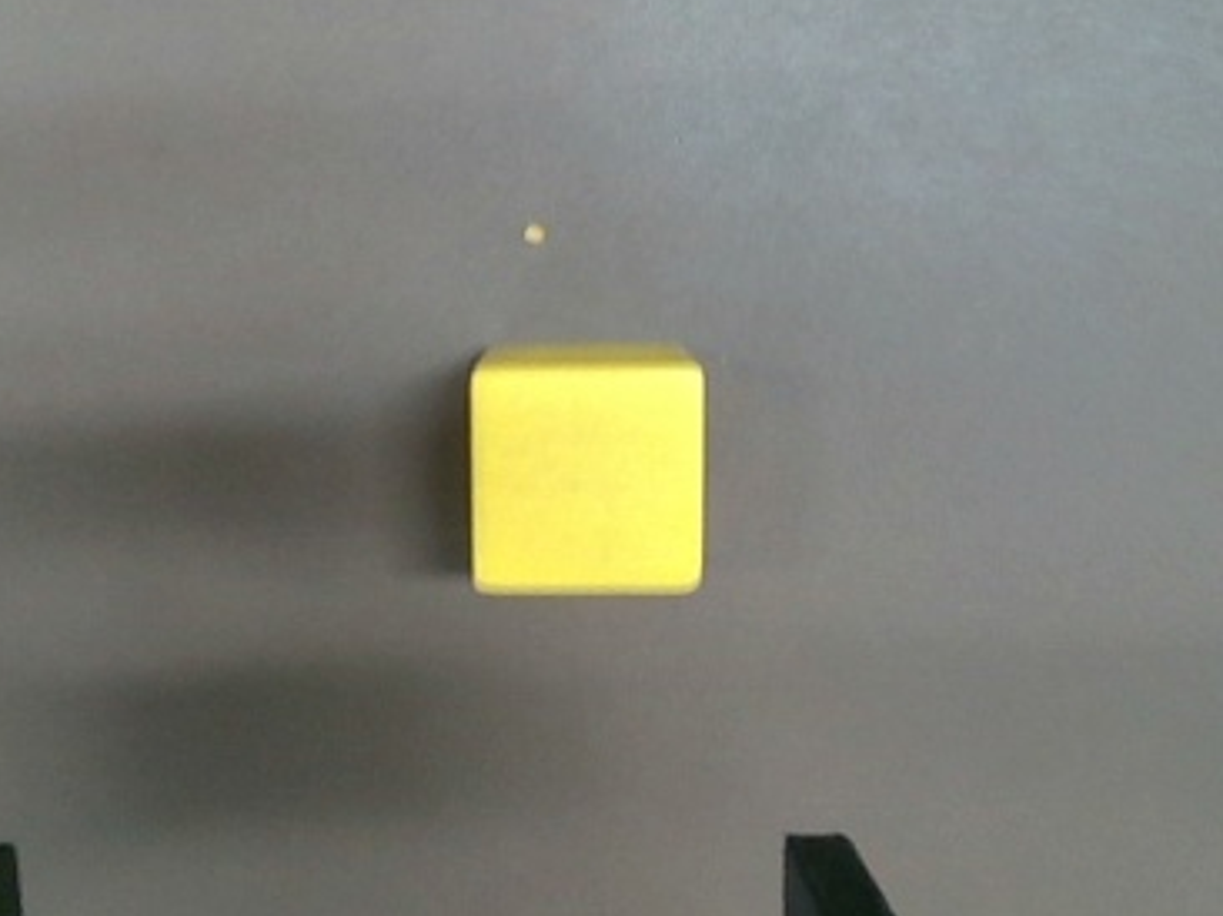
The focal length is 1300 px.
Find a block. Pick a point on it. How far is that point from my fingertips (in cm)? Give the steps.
Where the fingertips would meet: at (404, 864), depth ≈ 16.4 cm
Block: at (589, 429), depth ≈ 24.9 cm
Ahead = object depth - fingertip depth = 24.9 - 16.4 = 8.5 cm
Right of the fingertips ≈ 3.0 cm
Down from the fingertips ≈ -5.3 cm
Straight-line distance = sqrt(ahead^2 + right^2 + down^2) = sqrt(8.5^2 + 3.0^2 + (-5.3)^2) = 10.5 cm
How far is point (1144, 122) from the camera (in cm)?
29.5
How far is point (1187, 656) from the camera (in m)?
0.31
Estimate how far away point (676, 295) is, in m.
0.30
